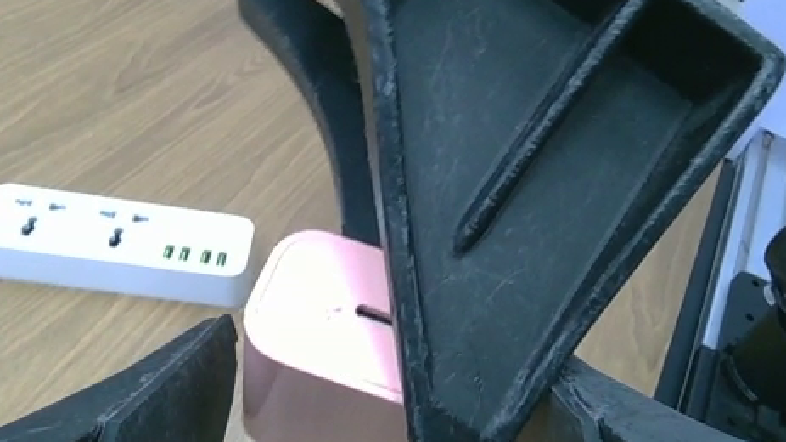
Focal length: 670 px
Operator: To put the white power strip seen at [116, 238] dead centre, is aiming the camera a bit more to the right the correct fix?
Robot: no
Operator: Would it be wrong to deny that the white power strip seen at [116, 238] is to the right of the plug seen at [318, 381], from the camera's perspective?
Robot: no
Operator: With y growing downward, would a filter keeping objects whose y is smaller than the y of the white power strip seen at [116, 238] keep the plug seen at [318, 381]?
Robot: no
